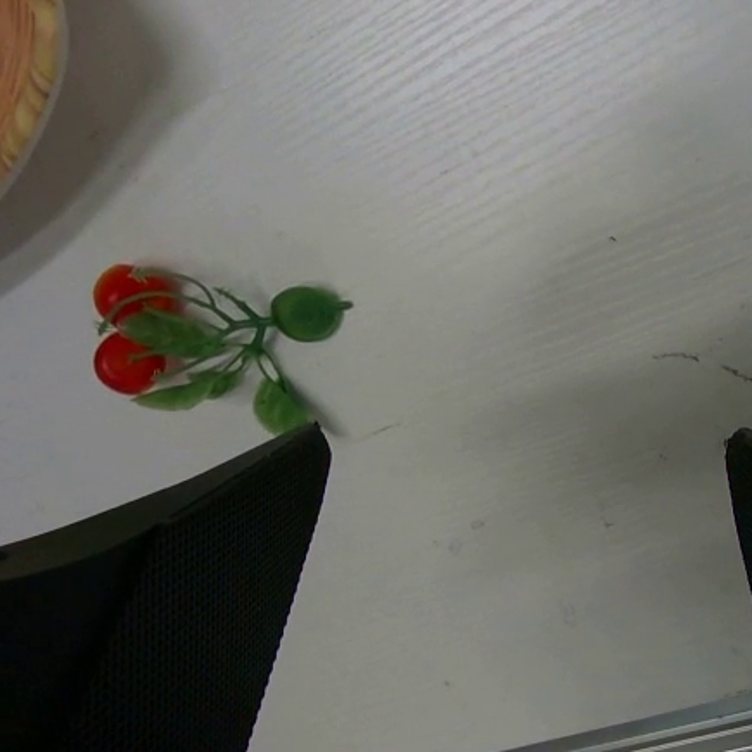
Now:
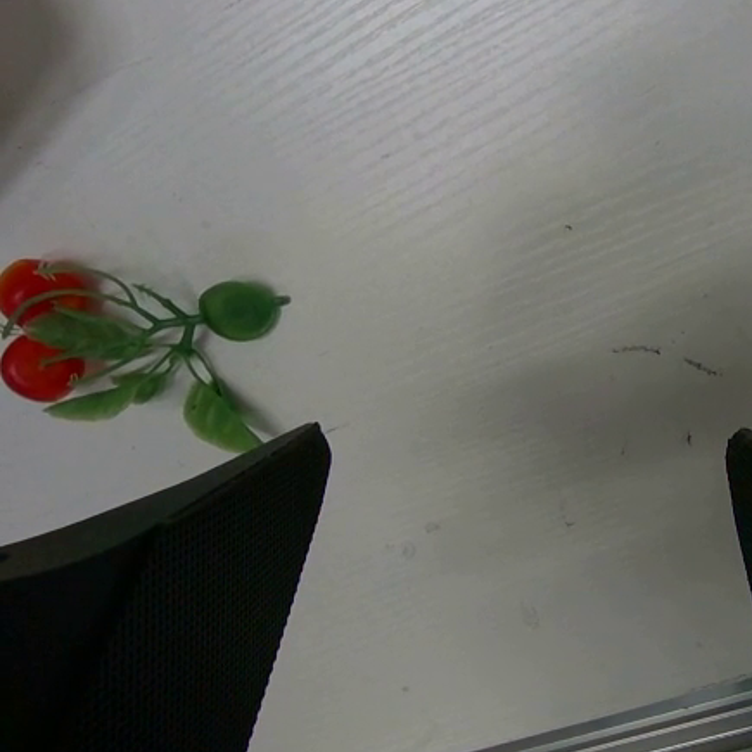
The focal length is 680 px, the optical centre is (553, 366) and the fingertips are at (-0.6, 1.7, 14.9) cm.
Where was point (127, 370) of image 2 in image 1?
[202, 368]
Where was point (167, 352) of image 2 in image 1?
[240, 351]
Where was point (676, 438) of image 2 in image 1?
[713, 442]
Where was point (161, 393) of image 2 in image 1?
[232, 389]
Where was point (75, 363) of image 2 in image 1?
[158, 360]
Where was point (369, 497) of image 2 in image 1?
[418, 493]
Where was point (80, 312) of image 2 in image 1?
[165, 312]
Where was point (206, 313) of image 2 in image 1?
[276, 316]
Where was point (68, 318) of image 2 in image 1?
[155, 318]
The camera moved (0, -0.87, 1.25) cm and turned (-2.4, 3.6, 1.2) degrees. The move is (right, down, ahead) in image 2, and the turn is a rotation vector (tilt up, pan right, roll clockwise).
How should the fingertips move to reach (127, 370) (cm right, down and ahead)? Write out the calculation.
Same point in image 1: (202, 368)
Lens distortion: small
With the camera's turn undone = (202, 368) rotated by (2.4, -3.6, -1.2) degrees = (146, 347)
Shift in y = 347 - 370 = -23 px
Pixels from centre = 347 - 366 = -19 px
Depth = (focal length * move down - pixels from centre * move ahead) / shift = (680 * (-0.87) - (-19) * 1.25) / (-23) = (-591.6 - (-23.75)) / (-23) = -567.85 / (-23) = 24.7 cm
Right of the camera ~ -15.7 cm
Down from the camera ~ 0.2 cm
From the fingertips = (right, down, depth) - fingertips = (-15.7, 0.2, 24.7) - (-0.6, 1.7, 14.9) = (-15.1, -1.5, 9.8) cm
Would closing now pinch that exact spot? no
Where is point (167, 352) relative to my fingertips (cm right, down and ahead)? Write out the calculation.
Same point in image 1: (240, 351)
Lens distortion: small
With the camera's turn undone = (240, 351) rotated by (2.4, -3.6, -1.2) degrees = (185, 329)
Shift in y = 329 - 352 = -23 px
Pixels from centre = 329 - 366 = -37 px
Depth = (focal length * move down - pixels from centre * move ahead) / shift = (680 * (-0.87) - (-37) * 1.25) / (-23) = (-591.6 - (-46.25)) / (-23) = -545.35 / (-23) = 23.7 cm
Right of the camera = (x - centre x) * depth / focal length = (167 - 553) * 23.7 / 680 = -13.5 cm
Down from the camera = (y - centre y) * depth / focal length = (352 - 366) * 23.7 / 680 = -0.5 cm
From the fingertips = (right, down, depth) - fingertips = (-13.5, -0.5, 23.7) - (-0.6, 1.7, 14.9) = (-12.9, -2.2, 8.8) cm
Would closing now pinch that exact spot? no
